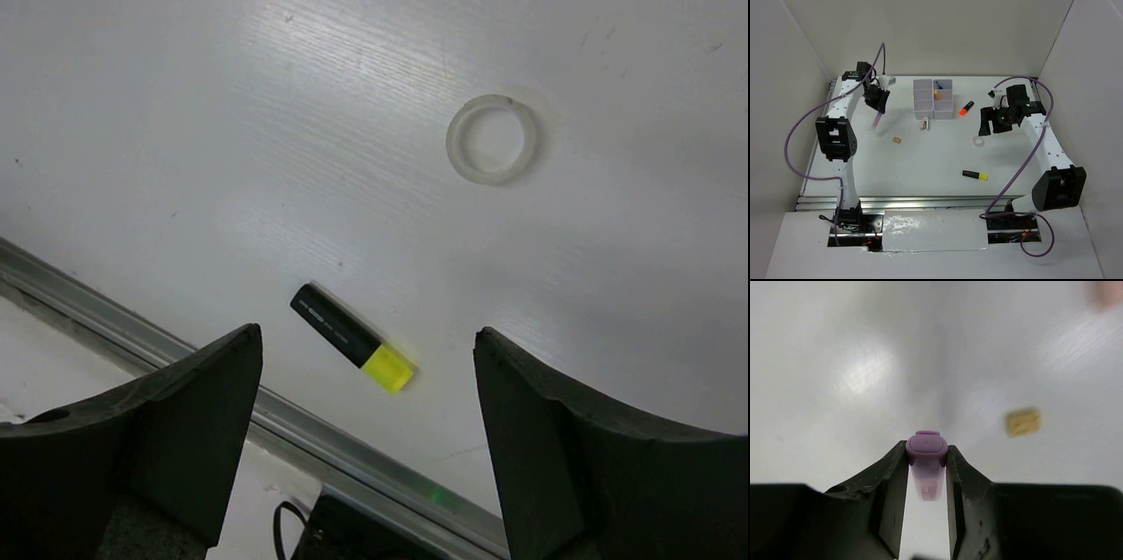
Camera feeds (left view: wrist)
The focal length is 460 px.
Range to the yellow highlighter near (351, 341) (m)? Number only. 0.337
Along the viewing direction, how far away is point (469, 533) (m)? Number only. 0.382
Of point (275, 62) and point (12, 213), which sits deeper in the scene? point (12, 213)
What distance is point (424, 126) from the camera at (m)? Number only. 0.290
